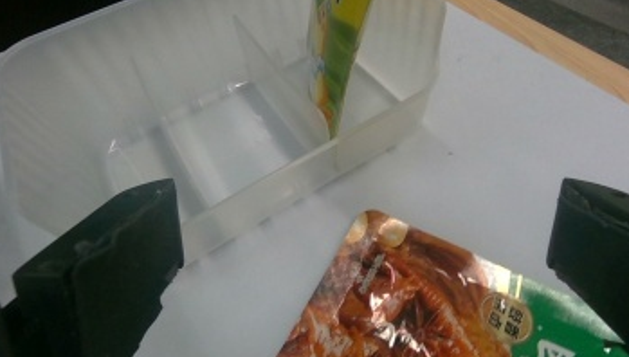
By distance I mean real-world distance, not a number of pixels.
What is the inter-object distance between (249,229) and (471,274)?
133mm

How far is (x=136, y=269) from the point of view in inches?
2.87

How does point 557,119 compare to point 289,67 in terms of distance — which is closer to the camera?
point 557,119

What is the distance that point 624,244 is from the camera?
0.067m

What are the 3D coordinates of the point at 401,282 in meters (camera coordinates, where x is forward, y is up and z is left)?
(0.210, -0.056, -0.047)

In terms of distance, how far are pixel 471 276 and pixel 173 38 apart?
24.5 cm

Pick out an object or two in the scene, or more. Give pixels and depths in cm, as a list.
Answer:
- packet [419, 314]: 19.7 cm
- bin [211, 118]: 30.9 cm
- pouch [341, 27]: 18.2 cm

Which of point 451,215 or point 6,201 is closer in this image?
point 451,215

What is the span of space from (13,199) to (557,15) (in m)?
1.656

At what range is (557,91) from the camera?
28.7 cm

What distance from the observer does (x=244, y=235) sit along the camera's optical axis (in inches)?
9.75

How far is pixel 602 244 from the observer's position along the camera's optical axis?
72mm

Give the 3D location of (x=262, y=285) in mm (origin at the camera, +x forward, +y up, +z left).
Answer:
(228, -62, 30)

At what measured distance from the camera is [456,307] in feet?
0.648

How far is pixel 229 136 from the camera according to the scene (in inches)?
11.69

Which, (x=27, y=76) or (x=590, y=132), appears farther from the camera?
(x=590, y=132)

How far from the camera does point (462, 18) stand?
348mm

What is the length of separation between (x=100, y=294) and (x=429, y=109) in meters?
0.266
